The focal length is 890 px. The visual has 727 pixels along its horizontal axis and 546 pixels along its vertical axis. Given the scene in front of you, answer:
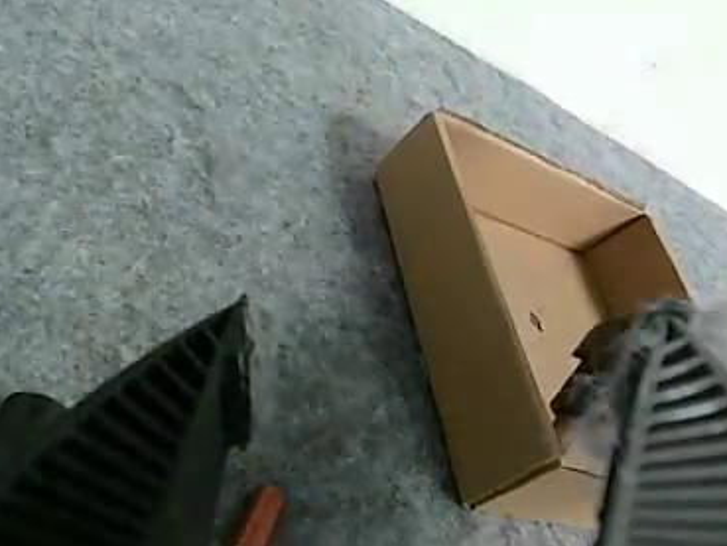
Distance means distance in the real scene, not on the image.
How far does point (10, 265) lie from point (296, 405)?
0.310 ft

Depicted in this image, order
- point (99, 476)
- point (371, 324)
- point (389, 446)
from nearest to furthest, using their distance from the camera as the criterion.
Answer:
point (99, 476) → point (389, 446) → point (371, 324)

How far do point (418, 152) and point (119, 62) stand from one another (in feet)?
0.40

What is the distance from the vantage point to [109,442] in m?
0.10

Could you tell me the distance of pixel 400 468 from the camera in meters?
0.29

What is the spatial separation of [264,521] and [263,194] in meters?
0.12

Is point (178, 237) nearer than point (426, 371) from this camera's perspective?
Yes

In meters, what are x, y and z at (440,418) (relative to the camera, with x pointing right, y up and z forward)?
(0.026, -0.050, 0.314)

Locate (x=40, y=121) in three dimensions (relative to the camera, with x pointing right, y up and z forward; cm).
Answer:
(-9.9, 4.6, 26.2)

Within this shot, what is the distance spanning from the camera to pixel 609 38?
54.2 cm

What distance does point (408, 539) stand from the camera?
273mm

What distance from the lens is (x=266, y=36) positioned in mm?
382

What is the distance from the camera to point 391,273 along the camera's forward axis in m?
0.34

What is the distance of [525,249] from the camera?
1.397ft

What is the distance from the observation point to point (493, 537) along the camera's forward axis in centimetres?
30.0

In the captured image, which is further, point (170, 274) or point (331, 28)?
point (331, 28)

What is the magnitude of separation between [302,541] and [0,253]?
0.11 meters

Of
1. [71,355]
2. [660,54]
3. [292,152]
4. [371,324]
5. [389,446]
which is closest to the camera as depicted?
[71,355]

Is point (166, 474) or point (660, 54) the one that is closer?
point (166, 474)

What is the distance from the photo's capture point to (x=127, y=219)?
264 millimetres

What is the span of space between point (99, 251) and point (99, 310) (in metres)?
0.02

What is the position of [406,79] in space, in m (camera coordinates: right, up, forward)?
(0.022, 0.098, 0.450)
